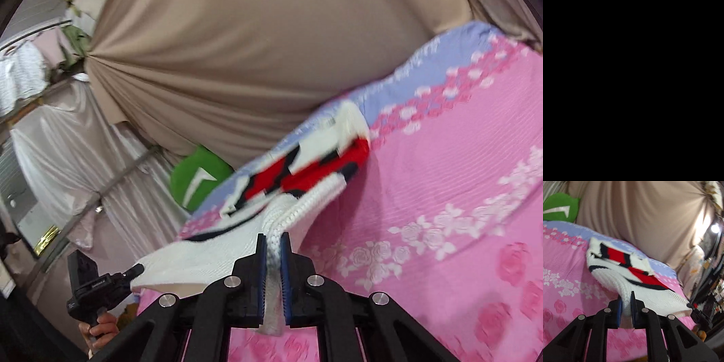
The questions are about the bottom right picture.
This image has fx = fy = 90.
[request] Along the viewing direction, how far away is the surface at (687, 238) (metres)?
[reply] 0.752 m
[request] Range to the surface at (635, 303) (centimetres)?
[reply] 9.2 cm
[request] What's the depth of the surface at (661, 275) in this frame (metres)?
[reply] 0.631 m
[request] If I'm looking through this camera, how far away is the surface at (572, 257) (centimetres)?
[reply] 27.6 cm
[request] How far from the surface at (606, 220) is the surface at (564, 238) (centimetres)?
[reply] 39.7 cm
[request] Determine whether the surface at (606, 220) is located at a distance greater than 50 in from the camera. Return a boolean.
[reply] False
